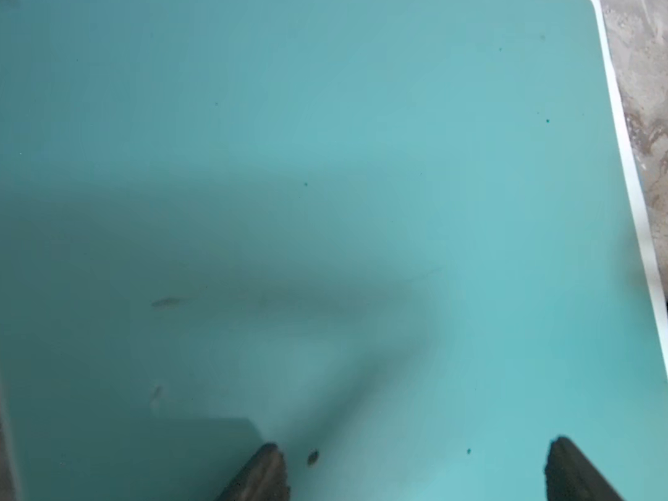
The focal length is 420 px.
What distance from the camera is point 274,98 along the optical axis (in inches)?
4.70

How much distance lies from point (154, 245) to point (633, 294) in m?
0.199

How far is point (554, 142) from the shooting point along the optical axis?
0.535 feet

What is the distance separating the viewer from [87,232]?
0.338 feet

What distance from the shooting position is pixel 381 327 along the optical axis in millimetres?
125

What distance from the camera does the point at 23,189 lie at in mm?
100

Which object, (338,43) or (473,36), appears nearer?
(338,43)

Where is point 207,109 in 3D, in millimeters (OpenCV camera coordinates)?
(-31, -34, 113)

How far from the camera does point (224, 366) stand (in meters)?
0.110

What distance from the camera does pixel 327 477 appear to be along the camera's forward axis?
11.6 centimetres

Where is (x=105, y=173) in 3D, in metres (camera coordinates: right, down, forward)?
(-0.050, -0.017, 0.105)

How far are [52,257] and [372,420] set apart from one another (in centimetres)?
8.5

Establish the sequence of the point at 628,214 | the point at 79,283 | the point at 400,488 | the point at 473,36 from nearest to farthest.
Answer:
1. the point at 79,283
2. the point at 400,488
3. the point at 473,36
4. the point at 628,214

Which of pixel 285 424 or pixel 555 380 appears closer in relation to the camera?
pixel 285 424

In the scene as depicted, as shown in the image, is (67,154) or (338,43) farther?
(338,43)

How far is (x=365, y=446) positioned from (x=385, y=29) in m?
0.121

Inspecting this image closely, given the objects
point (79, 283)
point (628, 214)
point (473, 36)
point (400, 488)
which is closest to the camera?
point (79, 283)

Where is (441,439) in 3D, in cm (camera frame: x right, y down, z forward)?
(3.5, 5.6, 13.0)

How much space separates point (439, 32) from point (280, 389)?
12.2cm

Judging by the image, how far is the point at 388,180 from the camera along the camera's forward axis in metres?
0.130

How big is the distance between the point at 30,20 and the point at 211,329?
0.245ft

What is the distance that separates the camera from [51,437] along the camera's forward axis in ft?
0.324

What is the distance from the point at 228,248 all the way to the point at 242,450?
1.82 inches
